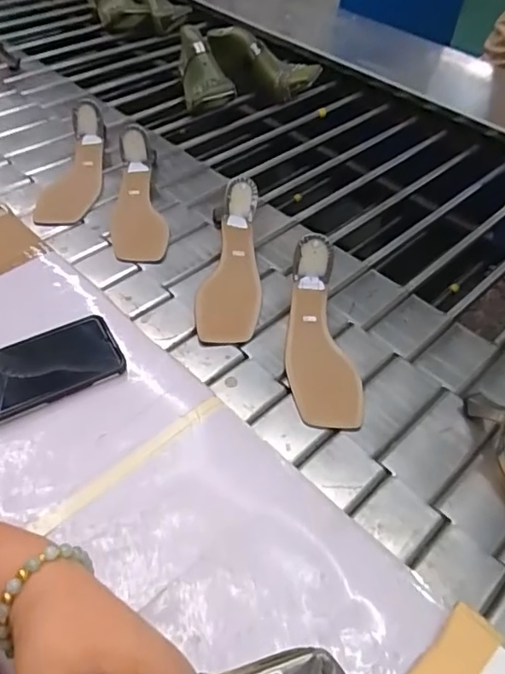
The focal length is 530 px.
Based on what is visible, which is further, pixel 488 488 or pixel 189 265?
pixel 189 265

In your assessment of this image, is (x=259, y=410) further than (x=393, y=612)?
Yes

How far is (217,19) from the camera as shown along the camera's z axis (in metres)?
1.091

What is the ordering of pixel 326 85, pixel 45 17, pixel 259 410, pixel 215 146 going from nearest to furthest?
pixel 259 410 → pixel 215 146 → pixel 326 85 → pixel 45 17

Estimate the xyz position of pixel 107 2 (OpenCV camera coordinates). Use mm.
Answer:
(-310, -714, 1137)

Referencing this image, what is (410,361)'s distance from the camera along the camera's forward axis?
23.51 inches

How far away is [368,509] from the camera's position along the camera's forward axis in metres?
0.476

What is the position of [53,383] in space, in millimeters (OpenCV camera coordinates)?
(-180, 42, 481)

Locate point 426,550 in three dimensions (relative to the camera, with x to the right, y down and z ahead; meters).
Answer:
(0.150, 0.183, 0.458)

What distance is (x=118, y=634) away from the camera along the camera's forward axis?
24.4cm

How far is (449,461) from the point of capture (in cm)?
51.7

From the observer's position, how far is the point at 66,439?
1.502 feet

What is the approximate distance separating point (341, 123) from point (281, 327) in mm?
541

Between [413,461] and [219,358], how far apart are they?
22.4cm

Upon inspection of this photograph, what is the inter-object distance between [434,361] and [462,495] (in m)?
0.160

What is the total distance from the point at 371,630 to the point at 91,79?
101.3cm

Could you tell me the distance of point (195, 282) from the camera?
654mm

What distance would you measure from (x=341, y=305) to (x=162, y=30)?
827 mm

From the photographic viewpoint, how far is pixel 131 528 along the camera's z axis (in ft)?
1.330

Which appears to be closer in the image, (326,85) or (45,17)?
(326,85)

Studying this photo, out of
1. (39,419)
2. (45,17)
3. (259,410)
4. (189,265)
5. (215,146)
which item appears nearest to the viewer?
(39,419)

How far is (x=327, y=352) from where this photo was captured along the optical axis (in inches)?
22.88

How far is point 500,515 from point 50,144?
790mm
